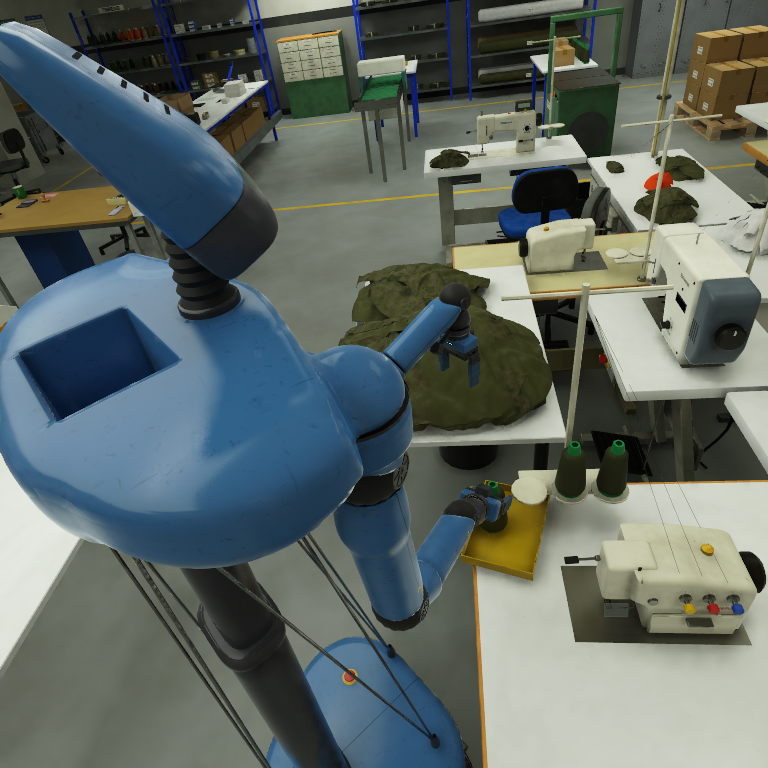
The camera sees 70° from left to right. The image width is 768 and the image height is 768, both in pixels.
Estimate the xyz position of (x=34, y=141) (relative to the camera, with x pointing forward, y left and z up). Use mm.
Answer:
(8762, 5613, 3894)

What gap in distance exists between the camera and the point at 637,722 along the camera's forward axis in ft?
3.507

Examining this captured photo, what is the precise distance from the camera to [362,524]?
0.692m

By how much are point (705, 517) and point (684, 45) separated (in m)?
9.459

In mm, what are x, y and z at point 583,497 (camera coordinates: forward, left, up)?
(1375, -503, -286)

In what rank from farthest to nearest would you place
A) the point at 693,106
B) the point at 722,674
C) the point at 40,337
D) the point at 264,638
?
the point at 693,106 > the point at 722,674 > the point at 264,638 > the point at 40,337

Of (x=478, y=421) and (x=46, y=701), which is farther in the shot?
(x=46, y=701)

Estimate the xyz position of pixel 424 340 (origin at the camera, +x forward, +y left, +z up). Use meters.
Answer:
(1.247, -0.093, 0.099)

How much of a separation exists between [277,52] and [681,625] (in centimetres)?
1025.7

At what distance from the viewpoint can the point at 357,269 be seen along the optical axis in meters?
4.498

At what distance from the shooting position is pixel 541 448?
5.566 feet

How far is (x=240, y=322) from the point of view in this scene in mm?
657

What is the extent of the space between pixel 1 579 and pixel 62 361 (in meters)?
1.202

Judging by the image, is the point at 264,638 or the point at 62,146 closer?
the point at 264,638

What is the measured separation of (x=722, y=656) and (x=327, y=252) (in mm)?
4258

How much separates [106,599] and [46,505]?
2.149m

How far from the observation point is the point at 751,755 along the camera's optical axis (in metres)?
1.005

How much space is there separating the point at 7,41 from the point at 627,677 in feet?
4.565

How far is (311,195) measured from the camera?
6097 mm

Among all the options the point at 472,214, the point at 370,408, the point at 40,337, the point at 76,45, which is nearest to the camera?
the point at 370,408

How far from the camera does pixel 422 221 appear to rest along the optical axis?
5121mm

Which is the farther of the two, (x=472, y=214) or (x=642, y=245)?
(x=472, y=214)

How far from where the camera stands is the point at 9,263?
560.4cm
